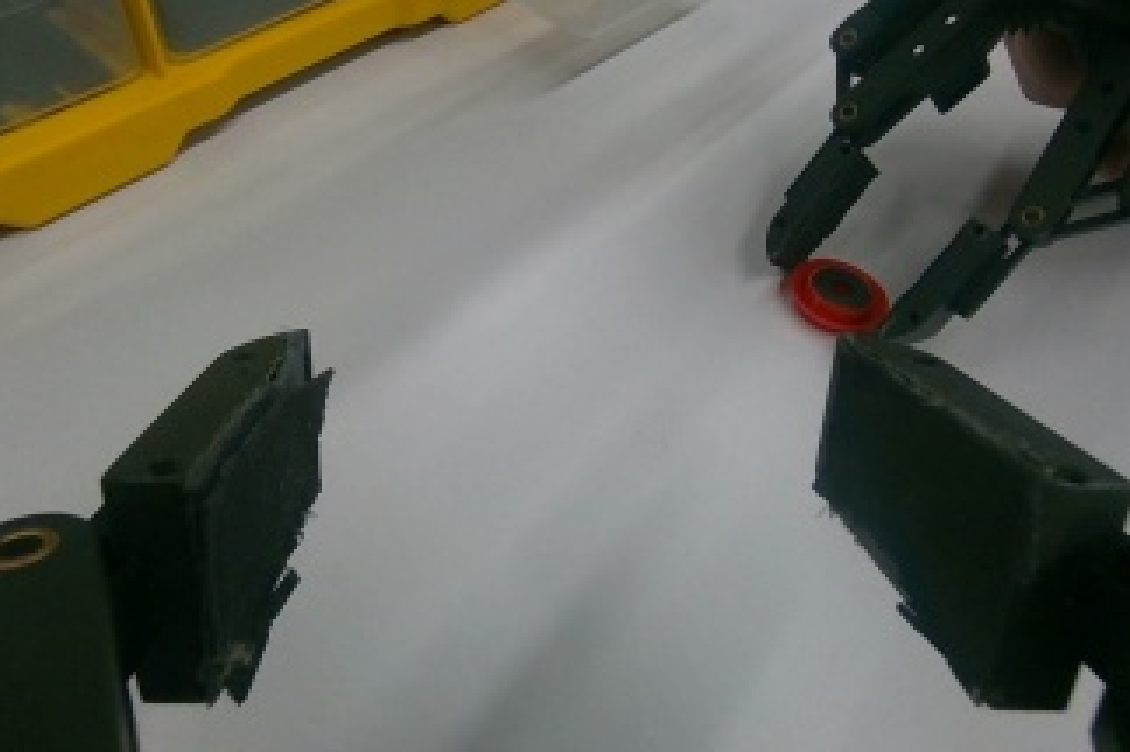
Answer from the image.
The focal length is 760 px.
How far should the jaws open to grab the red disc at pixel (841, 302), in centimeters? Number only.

2.8

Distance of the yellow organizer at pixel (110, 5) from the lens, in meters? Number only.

0.233

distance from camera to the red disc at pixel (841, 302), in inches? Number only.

8.9

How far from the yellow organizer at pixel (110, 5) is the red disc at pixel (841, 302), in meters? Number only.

0.242

